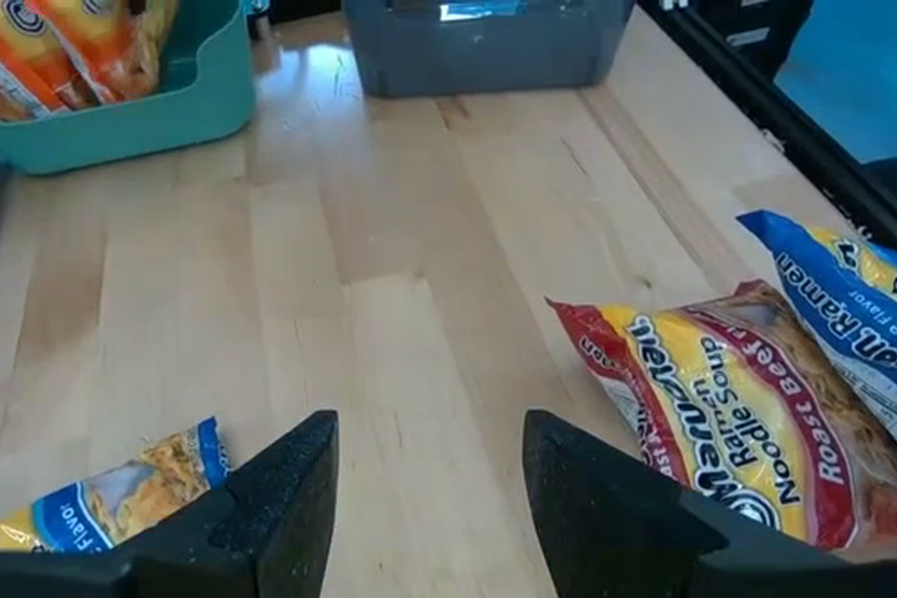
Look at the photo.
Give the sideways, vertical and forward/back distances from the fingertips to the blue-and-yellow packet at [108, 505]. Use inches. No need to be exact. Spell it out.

Left by five inches, down by four inches, forward by four inches.

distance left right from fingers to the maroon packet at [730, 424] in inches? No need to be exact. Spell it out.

Right by five inches.

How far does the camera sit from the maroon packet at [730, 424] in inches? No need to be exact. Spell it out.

Nine inches.

